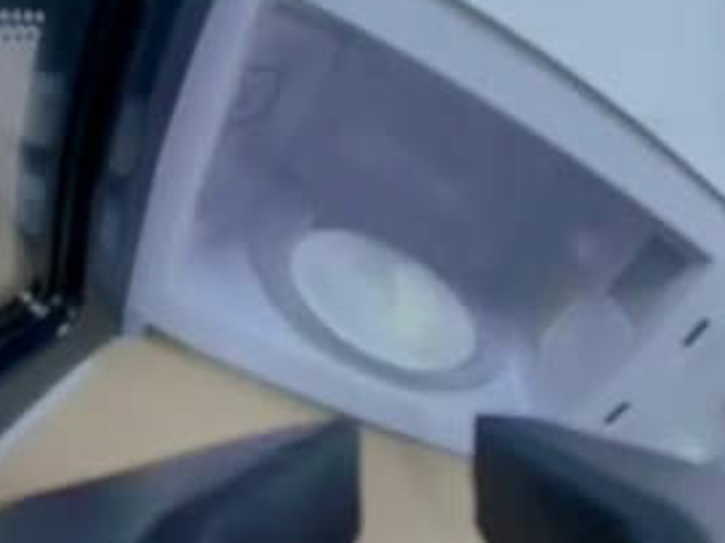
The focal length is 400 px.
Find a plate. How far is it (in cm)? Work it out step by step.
Location: (382, 302)
Edges: (288, 257), (472, 349)
Apparent size = sqrt((472 - 288)^2 + (349 - 257)^2) = 206 px
Actual size ≈ 15.3 cm
Depth = focal length * actual size / apparent size = 400 * 15.3 / 206 = 29.7 cm
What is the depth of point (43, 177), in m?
0.115
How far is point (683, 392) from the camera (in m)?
0.224
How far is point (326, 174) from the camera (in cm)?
42.9
